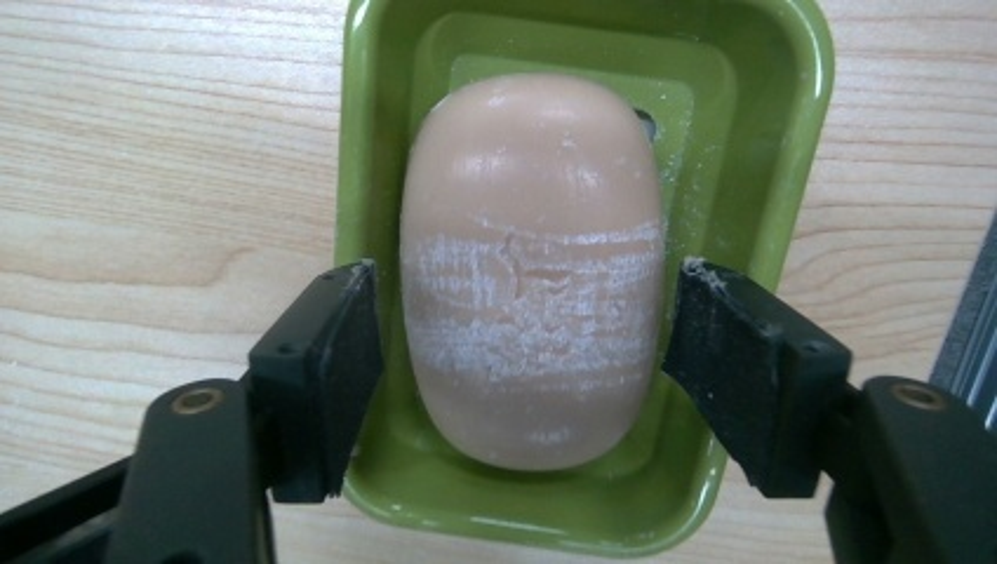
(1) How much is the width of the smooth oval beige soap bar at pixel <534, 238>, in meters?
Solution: About 0.042 m across.
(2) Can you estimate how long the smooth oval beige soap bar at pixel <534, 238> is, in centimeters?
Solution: My estimate is 6.5 cm.
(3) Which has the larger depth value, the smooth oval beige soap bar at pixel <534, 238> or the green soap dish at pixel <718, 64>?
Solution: The green soap dish.
